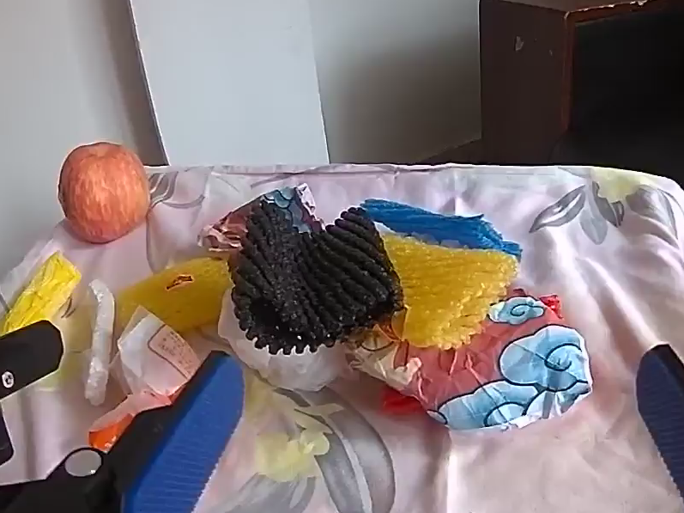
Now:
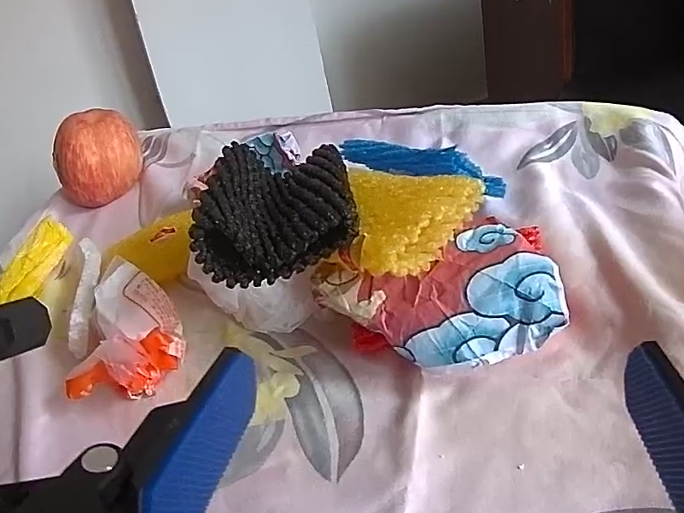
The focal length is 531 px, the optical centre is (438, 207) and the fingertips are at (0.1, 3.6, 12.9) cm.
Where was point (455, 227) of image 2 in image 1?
[492, 301]
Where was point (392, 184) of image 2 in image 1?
[427, 254]
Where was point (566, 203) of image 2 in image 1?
[579, 269]
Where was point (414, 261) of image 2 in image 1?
[456, 335]
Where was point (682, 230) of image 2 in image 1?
out of view
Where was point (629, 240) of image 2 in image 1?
[639, 307]
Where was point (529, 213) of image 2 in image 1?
[544, 279]
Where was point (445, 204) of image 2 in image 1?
[484, 281]
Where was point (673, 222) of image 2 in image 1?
[679, 291]
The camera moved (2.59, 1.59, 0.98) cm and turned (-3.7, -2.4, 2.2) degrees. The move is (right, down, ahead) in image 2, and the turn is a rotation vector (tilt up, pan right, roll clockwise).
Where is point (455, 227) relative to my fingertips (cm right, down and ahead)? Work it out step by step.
Same point in image 1: (492, 301)
Lens distortion: small
With the camera's turn undone = (492, 301) rotated by (3.7, 2.4, -2.2) degrees = (517, 264)
Shift in x = 517 - 455 = 62 px
Pixels from centre = 517 - 438 = 79 px
Depth = (focal length * move right - pixels from centre * move ahead) / shift = (531 * 2.59 - 79 * 0.98) / 62 = (1375.29 - 77.42) / 62 = 1297.87 / 62 = 20.9 cm
Right of the camera = (x - centre x) * depth / focal length = (455 - 438) * 20.9 / 531 = 0.7 cm
Down from the camera = (y - centre y) * depth / focal length = (227 - 207) * 20.9 / 531 = 0.8 cm
From the fingertips = (right, down, depth) - fingertips = (0.7, 0.8, 20.9) - (0.1, 3.6, 12.9) = (0.6, -2.8, 8.0) cm
Between the fingers? no
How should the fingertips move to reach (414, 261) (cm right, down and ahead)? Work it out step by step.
Same point in image 1: (456, 335)
Lens distortion: small
With the camera's turn undone = (456, 335) rotated by (3.7, 2.4, -2.2) degrees = (482, 298)
Shift in x = 482 - 414 = 68 px
Pixels from centre = 482 - 438 = 44 px
Depth = (focal length * move right - pixels from centre * move ahead) / shift = (531 * 2.59 - 44 * 0.98) / 68 = (1375.29 - 43.12) / 68 = 1332.17 / 68 = 19.6 cm
Right of the camera = (x - centre x) * depth / focal length = (414 - 438) * 19.6 / 531 = -0.9 cm
Down from the camera = (y - centre y) * depth / focal length = (261 - 207) * 19.6 / 531 = 2.0 cm
From the fingertips = (right, down, depth) - fingertips = (-0.9, 2.0, 19.6) - (0.1, 3.6, 12.9) = (-1.0, -1.6, 6.7) cm
Between the fingers? no
